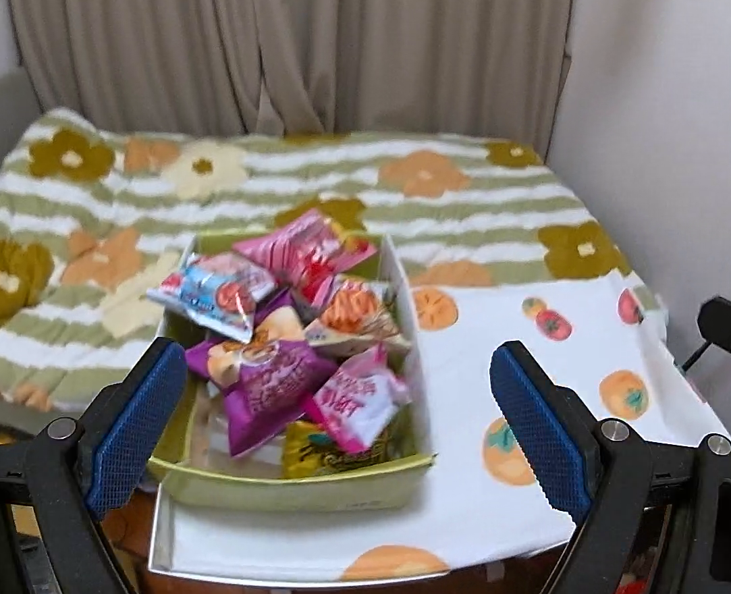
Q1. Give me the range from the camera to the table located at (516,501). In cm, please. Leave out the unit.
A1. 39.9

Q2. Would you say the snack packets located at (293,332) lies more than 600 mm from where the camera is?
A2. No

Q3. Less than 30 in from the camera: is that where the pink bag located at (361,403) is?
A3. Yes

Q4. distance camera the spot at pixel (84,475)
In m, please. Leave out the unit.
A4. 0.067

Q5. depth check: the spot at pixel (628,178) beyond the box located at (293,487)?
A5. Yes

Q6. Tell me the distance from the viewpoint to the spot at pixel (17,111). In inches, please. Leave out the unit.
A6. 38.4

